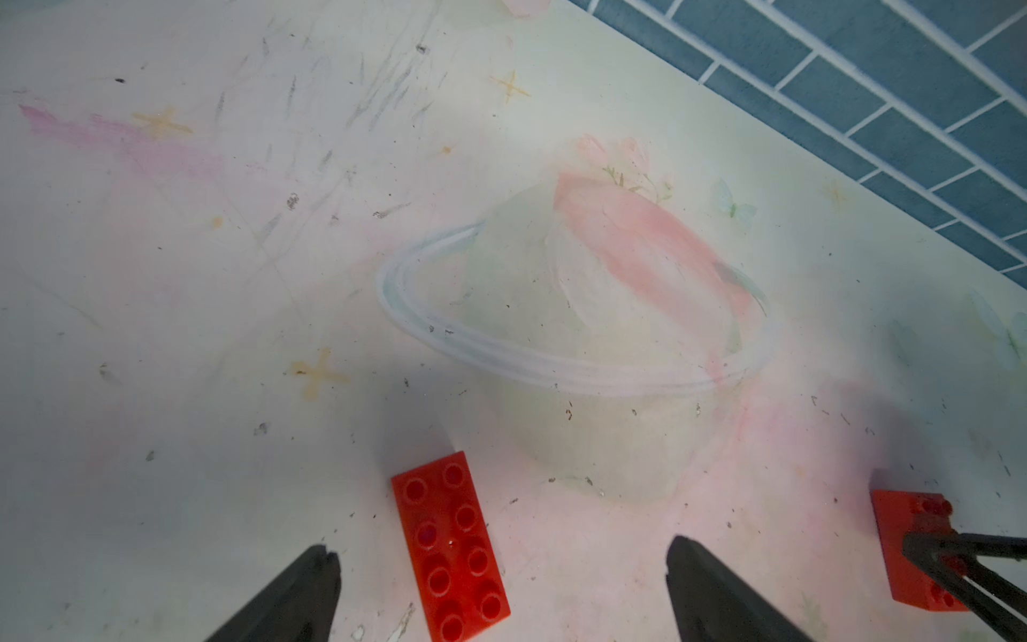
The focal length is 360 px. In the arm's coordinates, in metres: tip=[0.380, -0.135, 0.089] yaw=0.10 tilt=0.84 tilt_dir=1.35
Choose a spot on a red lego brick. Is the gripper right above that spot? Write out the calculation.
Red lego brick: at (450, 547)
Going straight down, the gripper lands at: (455, 521)
Gap right in the image ≈ -0.002 m
Gap up in the image ≈ -0.009 m
Image right, in the arm's axes = (cos(yaw), sin(yaw)) = (cos(0.10), sin(0.10)) = (0.995, 0.100)
Image up, in the arm's axes = (-sin(yaw), cos(yaw)) = (-0.100, 0.995)
Move = gap right * image right + gap up * image up = -0.002 * (0.995, 0.100) + (-0.009) * (-0.100, 0.995) = (-0.001, -0.009) m
Goal = tip + move = (0.380, -0.135) + (-0.001, -0.009) = (0.379, -0.144) m
Length of the move = sqrt((-0.001)^2 + (-0.009)^2) = 0.009 m
Lined up (within 0.02 m)? 0.009 < 0.02, so yes
